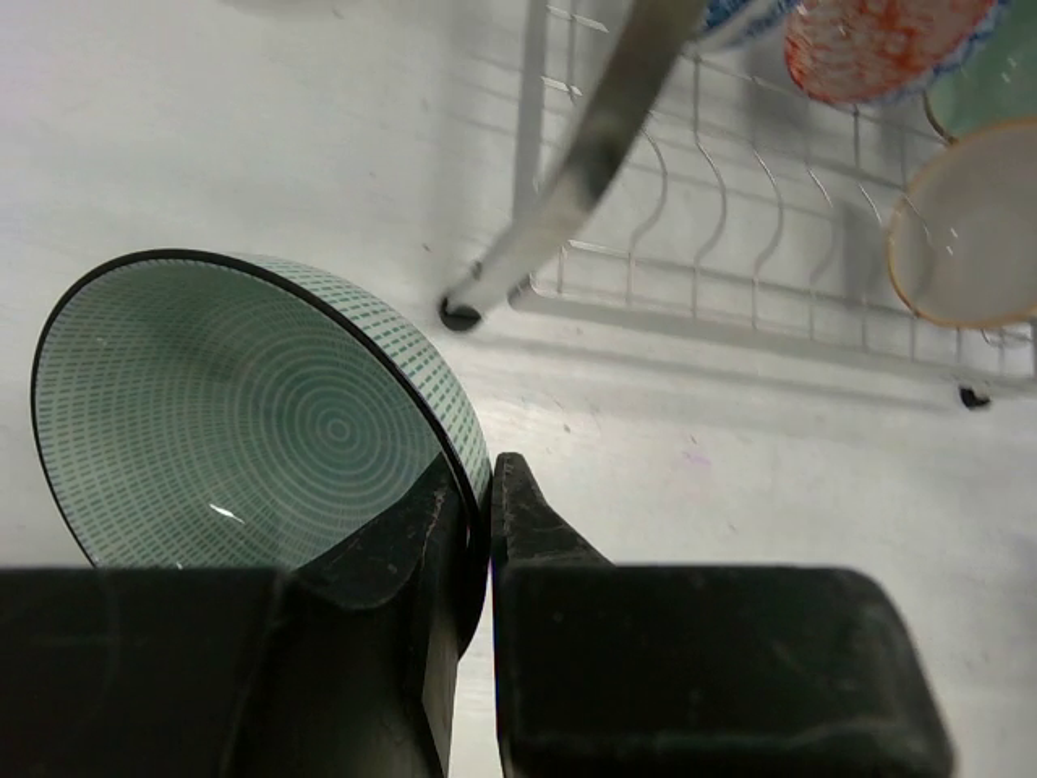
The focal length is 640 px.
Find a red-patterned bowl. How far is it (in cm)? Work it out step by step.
Pixel: (851, 49)
Edge pixels: (785, 51), (951, 51)
Size in the image = 951 − 785 = 166 px
True size ≈ 9.2 cm
Depth = focal length × true size / size in the image = 640 × 9.2 / 166 = 35.5 cm
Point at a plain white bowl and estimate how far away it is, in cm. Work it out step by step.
Pixel: (963, 227)
Edge pixels: (961, 141), (961, 326)
Size in the image = 326 − 141 = 185 px
True size ≈ 10.5 cm
Depth = focal length × true size / size in the image = 640 × 10.5 / 185 = 36.3 cm
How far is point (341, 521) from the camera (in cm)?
16.9
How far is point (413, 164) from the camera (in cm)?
33.5
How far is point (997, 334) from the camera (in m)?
0.463
